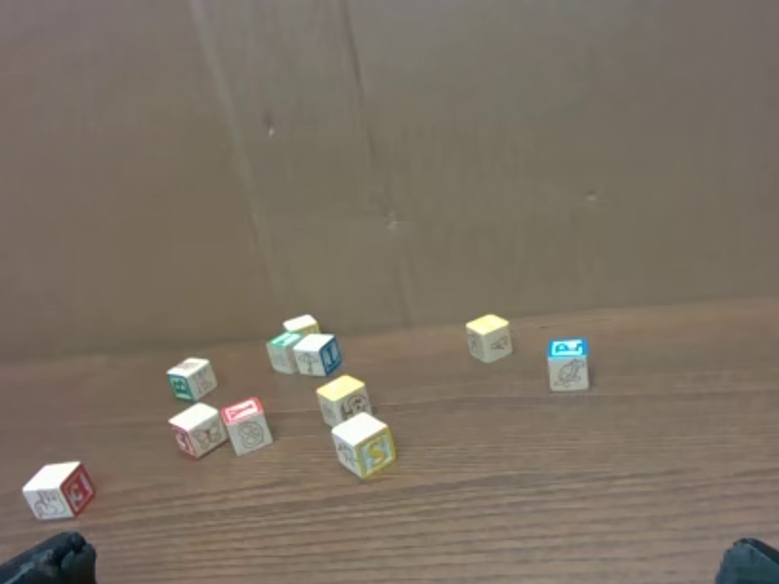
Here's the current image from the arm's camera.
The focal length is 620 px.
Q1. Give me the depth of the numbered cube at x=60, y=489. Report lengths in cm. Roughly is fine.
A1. 44 centimetres

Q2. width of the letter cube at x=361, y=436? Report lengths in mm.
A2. 39 millimetres

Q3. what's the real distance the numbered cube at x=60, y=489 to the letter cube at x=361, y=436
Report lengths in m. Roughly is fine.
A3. 0.22 metres

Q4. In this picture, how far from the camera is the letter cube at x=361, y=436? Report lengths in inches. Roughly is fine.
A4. 17 inches

